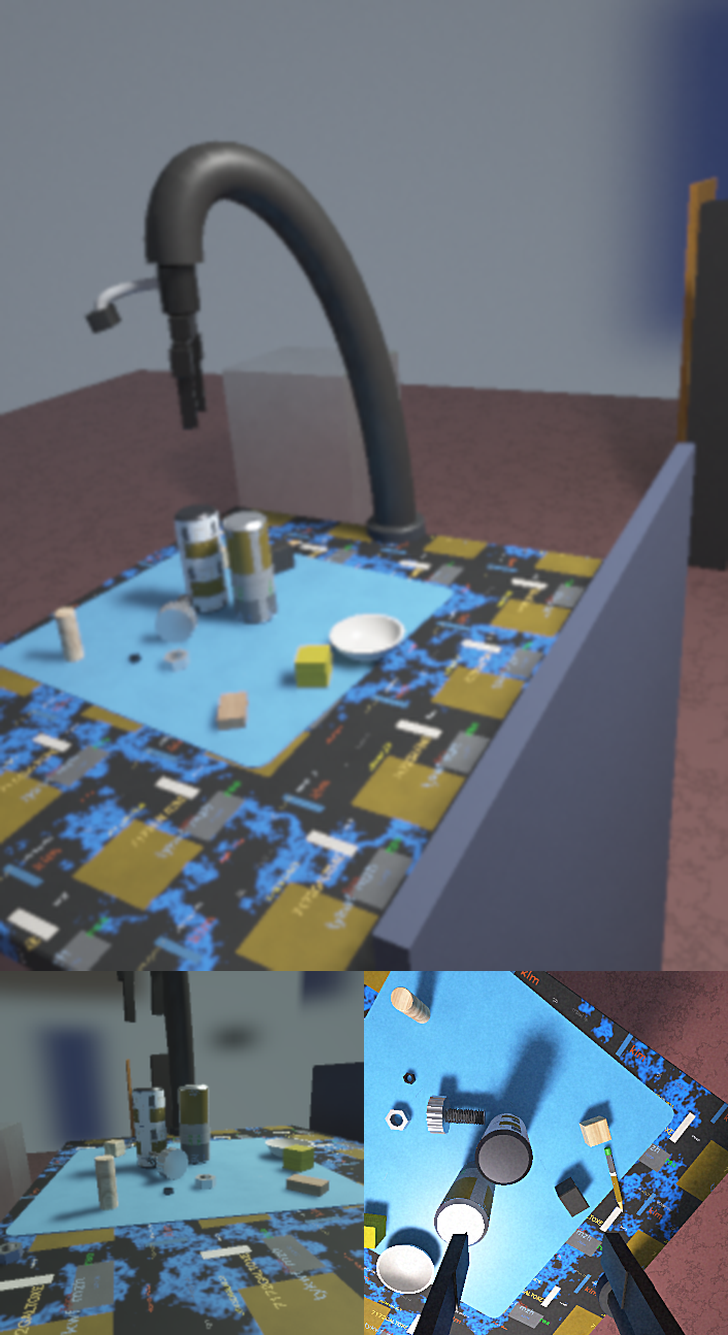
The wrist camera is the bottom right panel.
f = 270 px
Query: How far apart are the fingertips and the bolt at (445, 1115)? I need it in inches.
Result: About 9.3 in
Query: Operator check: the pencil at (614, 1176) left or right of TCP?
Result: Right
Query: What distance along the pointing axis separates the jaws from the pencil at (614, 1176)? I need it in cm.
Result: About 23.7 cm
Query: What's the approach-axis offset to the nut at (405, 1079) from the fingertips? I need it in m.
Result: About 0.240 m
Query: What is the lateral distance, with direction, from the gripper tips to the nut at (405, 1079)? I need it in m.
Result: 0.151 m to the left
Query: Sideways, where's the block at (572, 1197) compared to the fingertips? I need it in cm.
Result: 6.4 cm to the right
